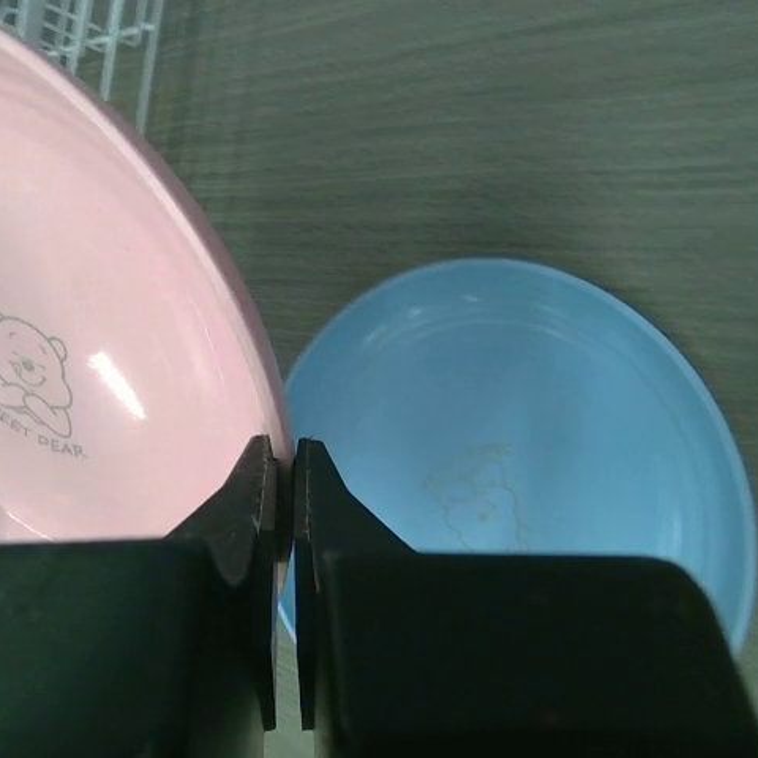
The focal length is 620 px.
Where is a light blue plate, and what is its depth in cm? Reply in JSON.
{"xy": [495, 403], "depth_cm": 26.1}
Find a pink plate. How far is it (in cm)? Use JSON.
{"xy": [35, 359], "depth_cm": 18.0}
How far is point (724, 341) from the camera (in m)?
0.226
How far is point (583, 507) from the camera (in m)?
0.237
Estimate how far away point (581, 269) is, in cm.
25.5
